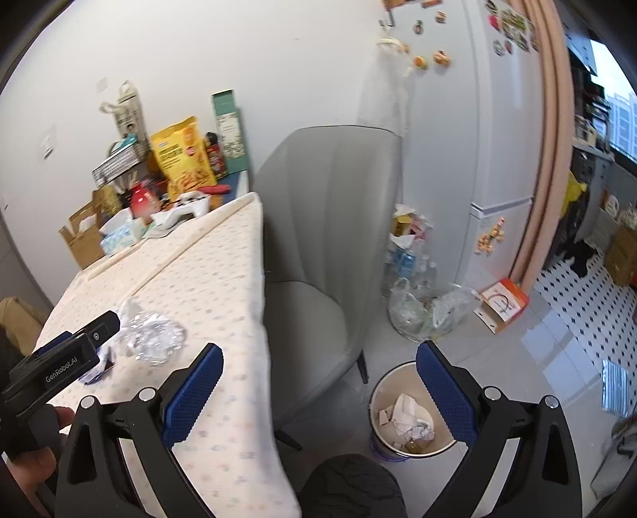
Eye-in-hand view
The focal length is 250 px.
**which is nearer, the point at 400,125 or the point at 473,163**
point at 473,163

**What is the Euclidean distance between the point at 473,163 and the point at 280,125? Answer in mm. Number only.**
781

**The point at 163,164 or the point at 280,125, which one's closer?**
point at 163,164

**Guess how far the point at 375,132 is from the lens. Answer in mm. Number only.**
447

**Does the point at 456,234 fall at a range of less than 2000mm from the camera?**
Yes

